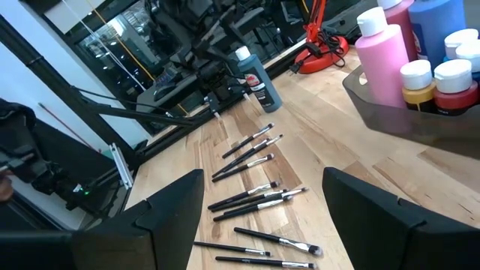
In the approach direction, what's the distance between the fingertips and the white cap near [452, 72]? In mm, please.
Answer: 139 mm
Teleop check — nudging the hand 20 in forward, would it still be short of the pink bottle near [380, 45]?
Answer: Nope
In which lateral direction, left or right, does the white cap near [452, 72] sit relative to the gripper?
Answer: Right
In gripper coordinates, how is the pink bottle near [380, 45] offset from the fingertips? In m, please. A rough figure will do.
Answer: Right: 0.14 m, up: 0.06 m and forward: 0.19 m
